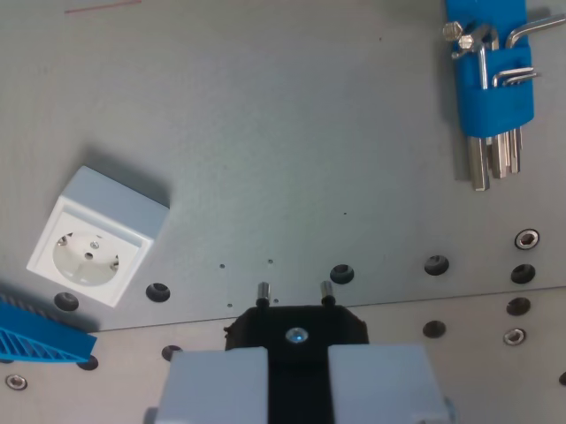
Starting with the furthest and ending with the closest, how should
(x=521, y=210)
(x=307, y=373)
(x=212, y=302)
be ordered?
(x=212, y=302) → (x=521, y=210) → (x=307, y=373)

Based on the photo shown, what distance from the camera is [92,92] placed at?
339 millimetres

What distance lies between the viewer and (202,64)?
13.10 inches

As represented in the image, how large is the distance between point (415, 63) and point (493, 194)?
0.109 meters

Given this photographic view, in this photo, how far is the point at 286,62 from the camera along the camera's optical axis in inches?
13.10

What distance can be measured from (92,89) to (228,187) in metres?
0.103

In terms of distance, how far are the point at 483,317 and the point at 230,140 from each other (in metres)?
0.238

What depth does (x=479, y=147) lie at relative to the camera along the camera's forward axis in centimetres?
34.5

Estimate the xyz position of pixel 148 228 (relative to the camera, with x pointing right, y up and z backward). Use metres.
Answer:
(-0.086, -0.010, -0.342)

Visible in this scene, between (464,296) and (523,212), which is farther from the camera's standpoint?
(464,296)

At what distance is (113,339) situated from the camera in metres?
0.427

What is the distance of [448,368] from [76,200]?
0.313m

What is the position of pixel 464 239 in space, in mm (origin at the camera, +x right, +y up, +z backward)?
(126, -20, -393)

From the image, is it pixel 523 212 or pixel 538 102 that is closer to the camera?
pixel 538 102

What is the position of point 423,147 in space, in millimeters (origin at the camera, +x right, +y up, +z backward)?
(88, 42, -360)

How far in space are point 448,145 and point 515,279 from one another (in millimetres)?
124

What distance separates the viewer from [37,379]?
17.58 inches

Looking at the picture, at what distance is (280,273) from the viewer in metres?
0.402

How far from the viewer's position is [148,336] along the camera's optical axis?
0.426m

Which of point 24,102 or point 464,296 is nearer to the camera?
point 24,102

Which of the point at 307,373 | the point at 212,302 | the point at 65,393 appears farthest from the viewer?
the point at 65,393

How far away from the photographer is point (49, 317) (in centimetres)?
41.7

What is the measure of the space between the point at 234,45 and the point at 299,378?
25.5 centimetres
